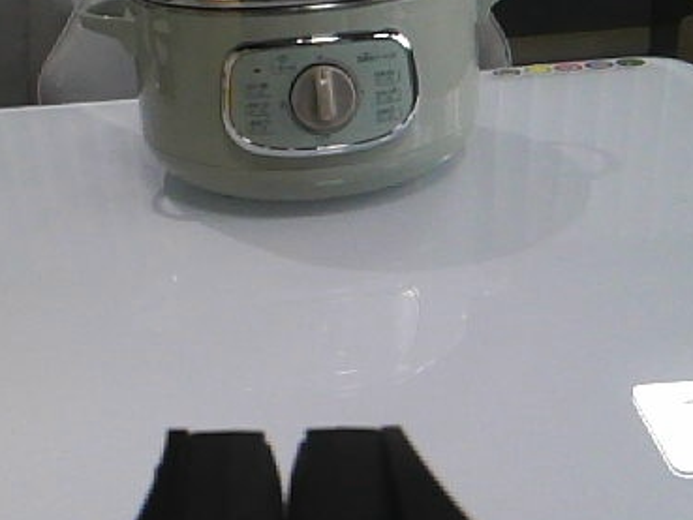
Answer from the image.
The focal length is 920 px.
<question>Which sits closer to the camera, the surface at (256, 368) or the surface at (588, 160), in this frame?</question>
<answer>the surface at (256, 368)</answer>
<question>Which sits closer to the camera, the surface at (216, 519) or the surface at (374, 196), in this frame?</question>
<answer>the surface at (216, 519)</answer>
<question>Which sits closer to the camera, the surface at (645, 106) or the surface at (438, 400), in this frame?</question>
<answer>the surface at (438, 400)</answer>
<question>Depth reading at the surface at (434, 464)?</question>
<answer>about 38.9 cm</answer>
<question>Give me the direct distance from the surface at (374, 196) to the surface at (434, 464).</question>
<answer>about 27.8 cm</answer>
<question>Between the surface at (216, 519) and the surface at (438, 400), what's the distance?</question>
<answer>about 33.8 cm</answer>
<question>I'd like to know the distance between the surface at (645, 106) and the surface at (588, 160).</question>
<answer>about 13.4 cm</answer>
